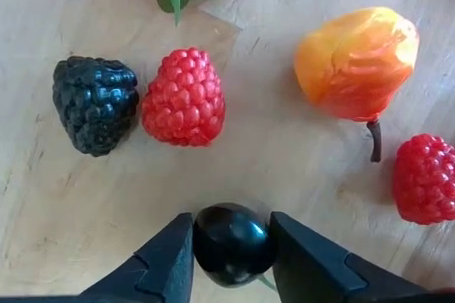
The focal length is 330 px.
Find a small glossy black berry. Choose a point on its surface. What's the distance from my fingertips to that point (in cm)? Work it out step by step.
Where the fingertips would meet: pixel (238, 231), depth ≈ 10.9 cm
Small glossy black berry: pixel (231, 243), depth ≈ 9.2 cm
Ahead = object depth − fingertip depth = 9.2 − 10.9 = -1.7 cm
Right of the fingertips ≈ -0.4 cm
Down from the fingertips ≈ 0.1 cm
Total distance = √(ahead² + right² + down²) = √((-1.7)² + (-0.4)² + 0.1²) = 1.7 cm
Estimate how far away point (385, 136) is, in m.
0.108
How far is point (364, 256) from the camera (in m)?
0.115
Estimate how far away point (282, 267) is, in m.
0.090
